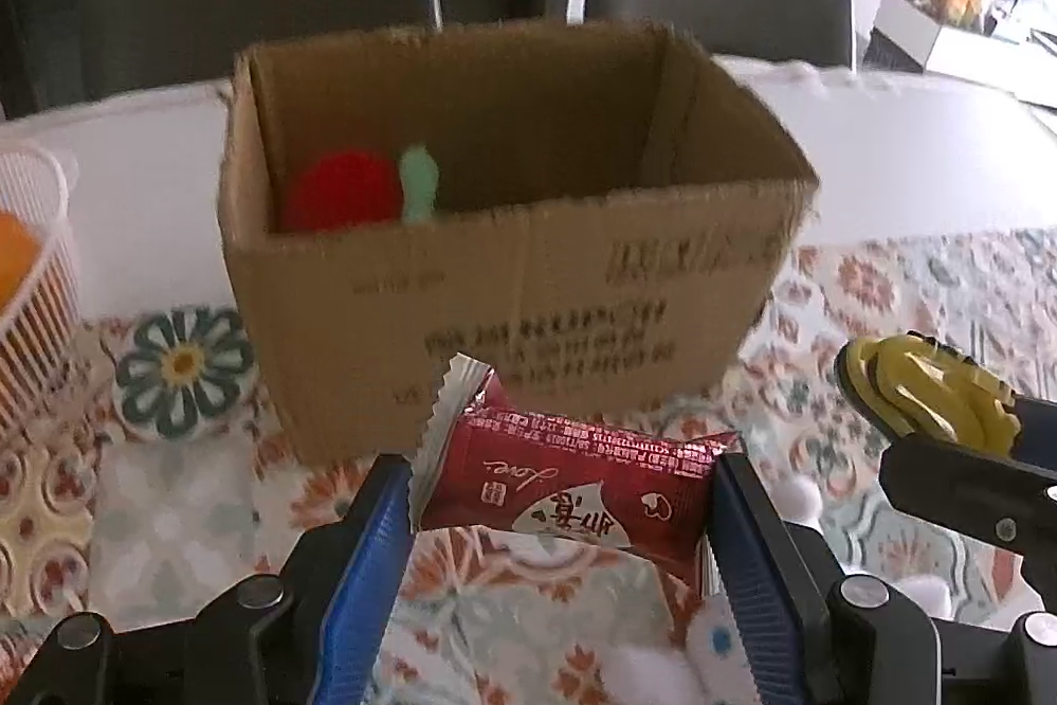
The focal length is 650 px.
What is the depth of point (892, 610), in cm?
7.0
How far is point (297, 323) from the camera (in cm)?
22.2
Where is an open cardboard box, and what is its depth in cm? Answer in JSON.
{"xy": [505, 241], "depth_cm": 22.4}
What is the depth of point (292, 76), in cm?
29.3
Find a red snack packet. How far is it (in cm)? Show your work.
Location: (568, 501)
Edges: (424, 437), (706, 519)
Size in pixels = sqrt((706 - 424)**2 + (519 - 437)**2) = 294 px
Real size ~ 5.3 cm
Distance from the camera = focal length * real size / size in pixels = 650 * 5.3 / 294 = 11.7 cm
